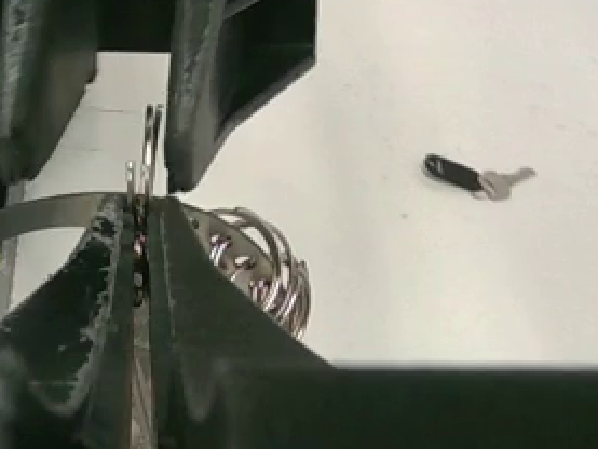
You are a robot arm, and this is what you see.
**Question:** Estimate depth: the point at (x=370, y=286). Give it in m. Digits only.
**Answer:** 0.586

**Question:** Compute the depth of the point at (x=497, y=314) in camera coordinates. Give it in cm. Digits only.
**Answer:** 59.7

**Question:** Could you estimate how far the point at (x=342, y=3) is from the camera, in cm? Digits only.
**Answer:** 76.7

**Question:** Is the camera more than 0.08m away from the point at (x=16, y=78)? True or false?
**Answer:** True

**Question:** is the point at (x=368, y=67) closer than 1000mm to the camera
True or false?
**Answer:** True

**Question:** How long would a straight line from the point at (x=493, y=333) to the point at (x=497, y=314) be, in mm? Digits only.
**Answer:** 16

